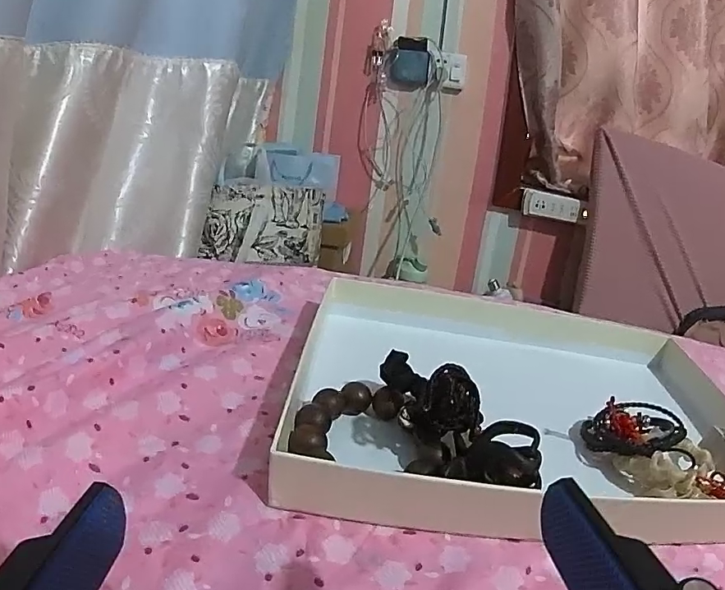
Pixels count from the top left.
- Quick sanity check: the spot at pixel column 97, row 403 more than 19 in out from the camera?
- no
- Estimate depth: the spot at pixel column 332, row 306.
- 16.6 in
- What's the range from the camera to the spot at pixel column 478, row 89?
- 43.5 in
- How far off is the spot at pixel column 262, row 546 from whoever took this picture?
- 7.5 in
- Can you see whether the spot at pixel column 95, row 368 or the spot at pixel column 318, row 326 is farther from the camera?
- the spot at pixel column 318, row 326
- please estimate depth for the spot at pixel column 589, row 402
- 13.8 in
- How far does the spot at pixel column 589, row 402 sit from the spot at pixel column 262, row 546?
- 10.5 in
